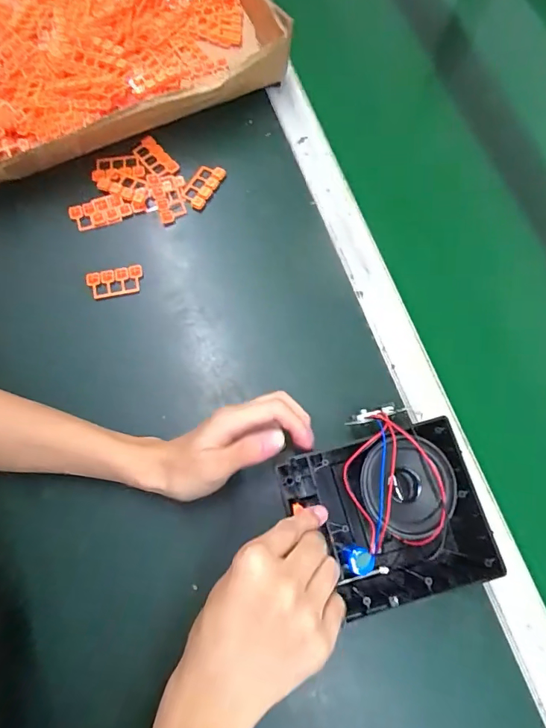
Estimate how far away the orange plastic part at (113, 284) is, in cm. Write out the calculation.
Opposite edges: (86, 286), (143, 276)
Physical span ~ 5.7 cm
Span in the image = sqrt((143 - 86)**2 + (286 - 276)**2) = 58 px
Focal length ~ 460 px
Distance = focal length * physical span / span in the image = 460 * 5.7 / 58 = 45.2 cm
